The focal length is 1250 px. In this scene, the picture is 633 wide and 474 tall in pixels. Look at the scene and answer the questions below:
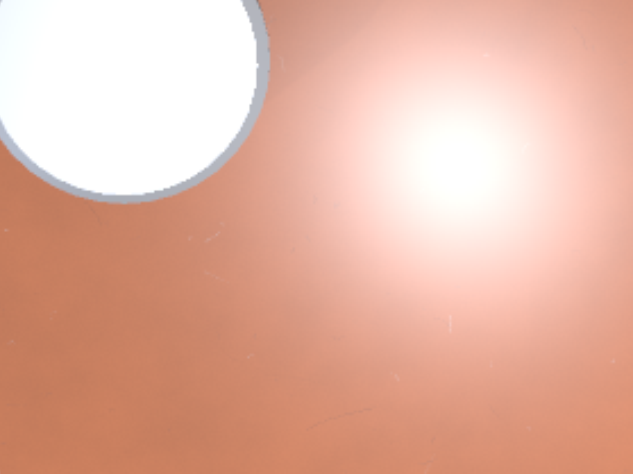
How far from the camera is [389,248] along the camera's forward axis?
1.358 feet

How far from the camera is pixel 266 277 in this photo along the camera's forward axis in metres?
0.413

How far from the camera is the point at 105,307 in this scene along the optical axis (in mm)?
411

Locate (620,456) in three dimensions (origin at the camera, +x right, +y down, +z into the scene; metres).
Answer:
(0.102, 0.074, 0.449)

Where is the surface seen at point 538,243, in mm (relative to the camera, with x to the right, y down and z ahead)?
(71, 2, 419)

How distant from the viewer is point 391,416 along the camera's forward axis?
435 millimetres

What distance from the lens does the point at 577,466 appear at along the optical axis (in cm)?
44.8

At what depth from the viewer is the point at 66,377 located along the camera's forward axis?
1.372ft

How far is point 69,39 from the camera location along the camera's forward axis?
0.345 metres

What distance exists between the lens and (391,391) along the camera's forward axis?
0.432 metres

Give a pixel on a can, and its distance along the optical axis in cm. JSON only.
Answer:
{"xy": [123, 55], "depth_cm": 34.8}
